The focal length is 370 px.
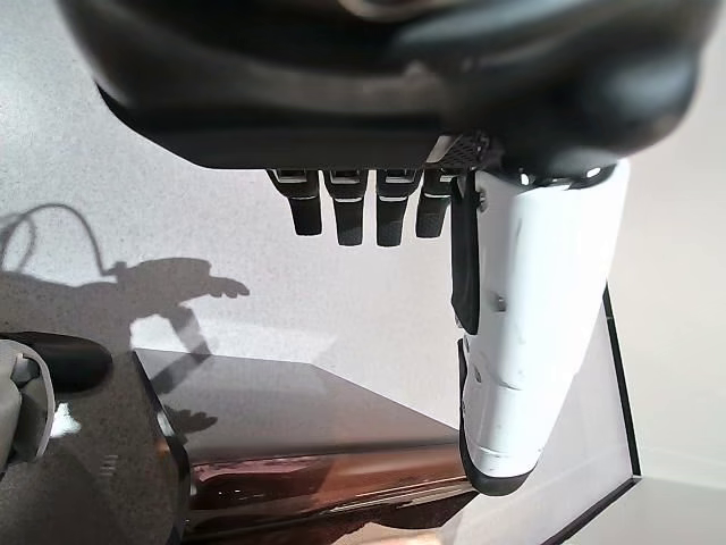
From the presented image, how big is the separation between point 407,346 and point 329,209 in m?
0.338

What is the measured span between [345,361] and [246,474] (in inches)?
19.71

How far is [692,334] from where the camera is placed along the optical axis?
124.6 cm

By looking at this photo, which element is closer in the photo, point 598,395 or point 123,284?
point 123,284

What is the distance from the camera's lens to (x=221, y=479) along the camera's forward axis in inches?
7.40

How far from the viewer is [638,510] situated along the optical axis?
3.709ft

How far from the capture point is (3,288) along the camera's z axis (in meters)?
0.420

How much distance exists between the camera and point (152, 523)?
0.464m

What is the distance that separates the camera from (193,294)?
1.797 feet

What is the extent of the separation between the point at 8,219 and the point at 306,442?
46.5cm

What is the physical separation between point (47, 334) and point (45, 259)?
9.2 centimetres

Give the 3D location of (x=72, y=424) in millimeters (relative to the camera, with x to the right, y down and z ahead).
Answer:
(-356, 185, 434)

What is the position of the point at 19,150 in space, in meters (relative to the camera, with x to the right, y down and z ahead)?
(-0.437, -0.146, 0.452)

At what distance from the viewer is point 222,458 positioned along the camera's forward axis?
0.649 feet

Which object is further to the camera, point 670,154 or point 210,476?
point 670,154

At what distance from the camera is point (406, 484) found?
0.857 ft

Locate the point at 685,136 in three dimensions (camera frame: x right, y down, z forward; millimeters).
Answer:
(1097, -459, 1275)

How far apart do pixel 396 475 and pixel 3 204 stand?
1.756 feet

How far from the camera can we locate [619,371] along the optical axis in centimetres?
144.3

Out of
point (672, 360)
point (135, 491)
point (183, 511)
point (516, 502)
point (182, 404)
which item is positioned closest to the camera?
point (183, 511)

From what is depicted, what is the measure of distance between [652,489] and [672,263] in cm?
78.0

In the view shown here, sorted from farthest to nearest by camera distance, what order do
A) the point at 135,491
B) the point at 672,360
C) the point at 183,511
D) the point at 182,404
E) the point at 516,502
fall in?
the point at 672,360 > the point at 516,502 > the point at 135,491 > the point at 182,404 > the point at 183,511

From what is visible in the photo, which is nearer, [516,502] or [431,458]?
[431,458]
